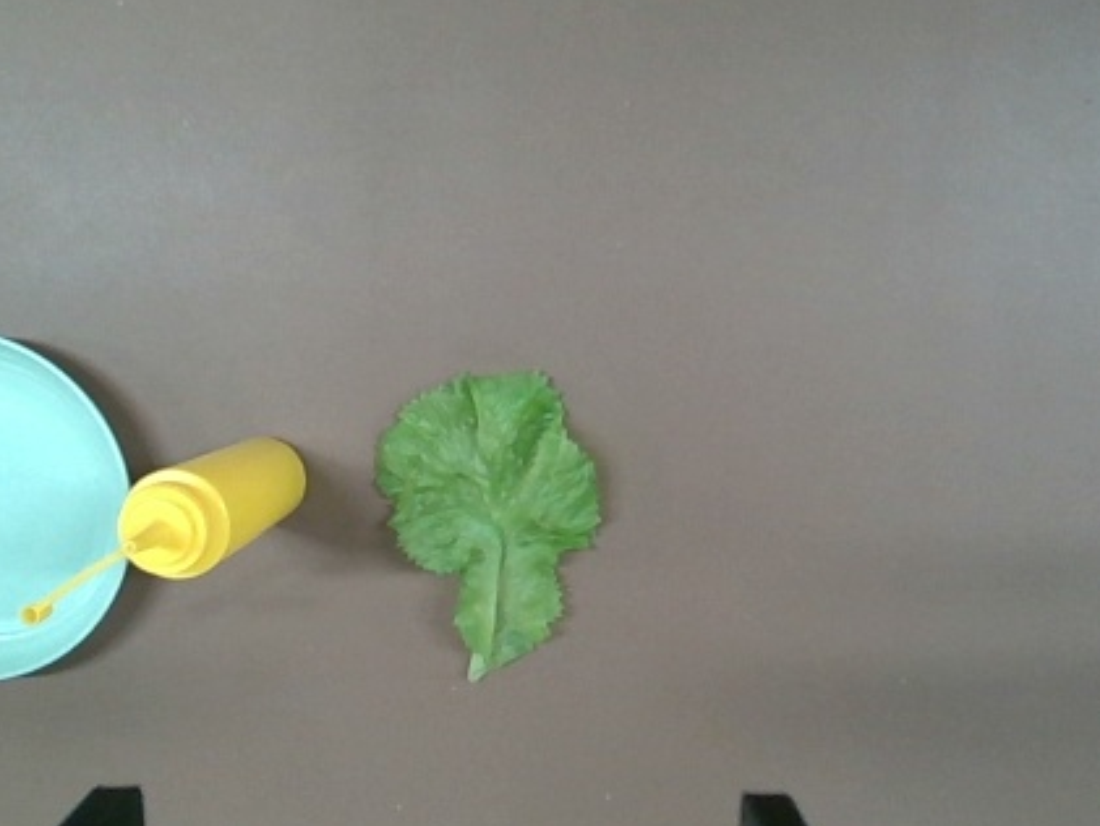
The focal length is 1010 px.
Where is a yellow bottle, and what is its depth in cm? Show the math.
Pixel: (212, 508)
Edge pixels: (194, 460), (226, 557)
Span in pixels = √((226 - 194)² + (557 - 460)²) = 102 px
Physical span ≈ 4.5 cm
Distance from the camera = focal length · physical span / span in pixels = 1010 · 4.5 / 102 = 44.6 cm
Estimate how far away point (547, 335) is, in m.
0.549
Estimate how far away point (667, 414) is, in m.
0.550
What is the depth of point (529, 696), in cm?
57.5
